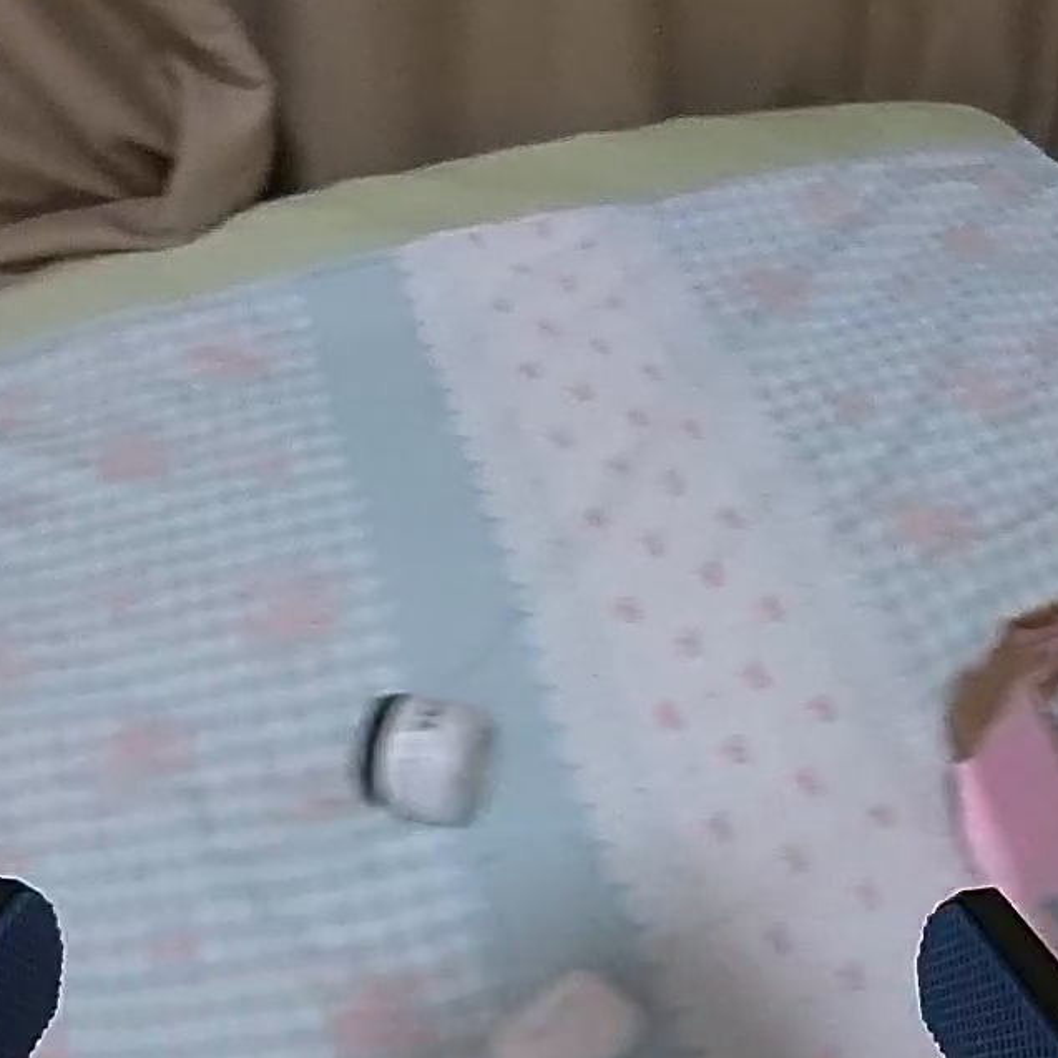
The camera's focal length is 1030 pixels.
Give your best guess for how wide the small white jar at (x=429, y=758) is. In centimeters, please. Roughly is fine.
~6 centimeters

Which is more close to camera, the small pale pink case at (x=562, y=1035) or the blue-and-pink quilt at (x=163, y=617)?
the small pale pink case

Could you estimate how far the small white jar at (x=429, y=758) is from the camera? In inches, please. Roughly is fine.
~17 inches

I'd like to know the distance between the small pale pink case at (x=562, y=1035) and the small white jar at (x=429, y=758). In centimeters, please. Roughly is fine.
~13 centimeters

